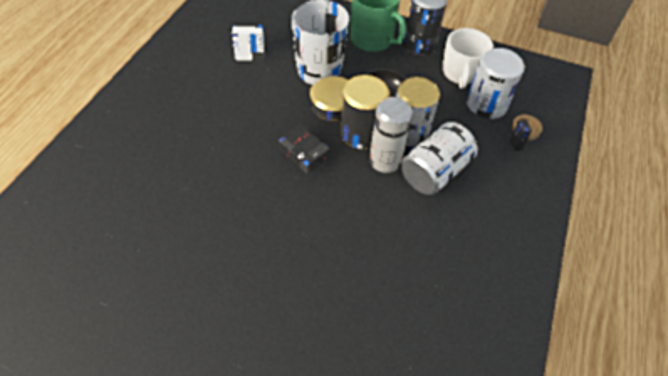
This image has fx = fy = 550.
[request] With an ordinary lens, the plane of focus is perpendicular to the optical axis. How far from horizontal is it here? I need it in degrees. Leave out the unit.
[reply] 34
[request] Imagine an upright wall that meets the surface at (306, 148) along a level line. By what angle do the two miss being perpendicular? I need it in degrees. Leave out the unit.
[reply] 1
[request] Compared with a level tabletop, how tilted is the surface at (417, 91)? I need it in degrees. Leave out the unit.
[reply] 0
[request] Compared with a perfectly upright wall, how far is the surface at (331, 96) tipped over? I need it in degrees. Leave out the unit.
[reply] 90
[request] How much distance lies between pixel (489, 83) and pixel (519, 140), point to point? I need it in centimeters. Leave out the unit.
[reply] 10.9
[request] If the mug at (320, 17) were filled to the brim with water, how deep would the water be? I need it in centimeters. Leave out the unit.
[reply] 12.0
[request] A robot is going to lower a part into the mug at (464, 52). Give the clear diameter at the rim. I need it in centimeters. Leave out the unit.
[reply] 7.7
